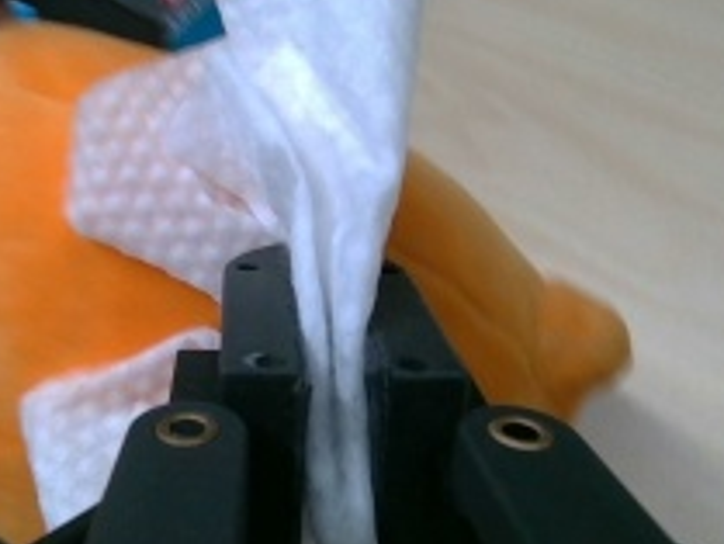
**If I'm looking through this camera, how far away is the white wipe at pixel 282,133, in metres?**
Roughly 0.103 metres from the viewpoint.

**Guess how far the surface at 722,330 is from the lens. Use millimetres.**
I'd estimate 204 millimetres.

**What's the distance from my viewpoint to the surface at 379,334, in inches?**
It's roughly 3.3 inches from the lens.

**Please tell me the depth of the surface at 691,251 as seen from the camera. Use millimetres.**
Roughly 223 millimetres.

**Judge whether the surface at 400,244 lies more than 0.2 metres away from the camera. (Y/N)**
N.

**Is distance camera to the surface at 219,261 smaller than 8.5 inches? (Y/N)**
Y.

